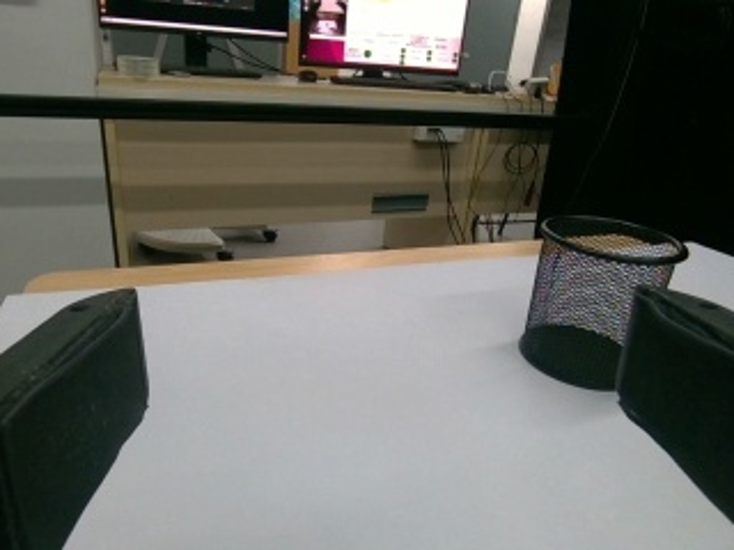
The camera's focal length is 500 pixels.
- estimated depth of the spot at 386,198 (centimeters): 168.0
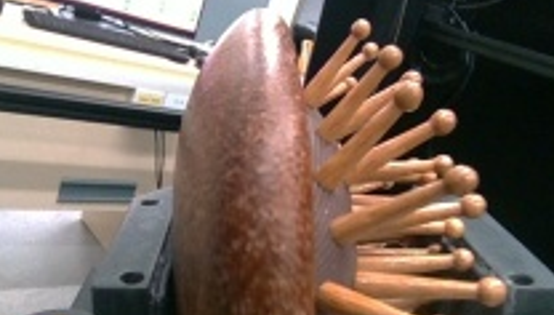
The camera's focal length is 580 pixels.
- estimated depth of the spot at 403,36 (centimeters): 137.5
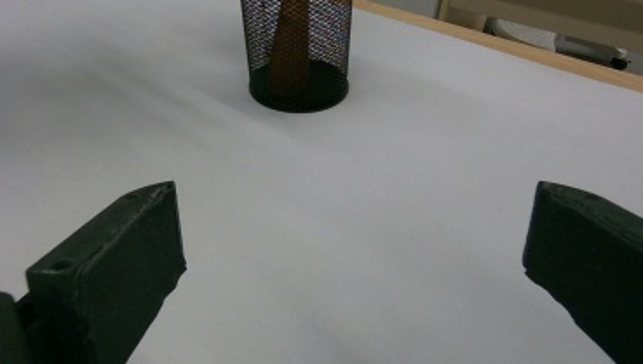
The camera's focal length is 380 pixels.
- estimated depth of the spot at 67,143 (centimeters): 25.5
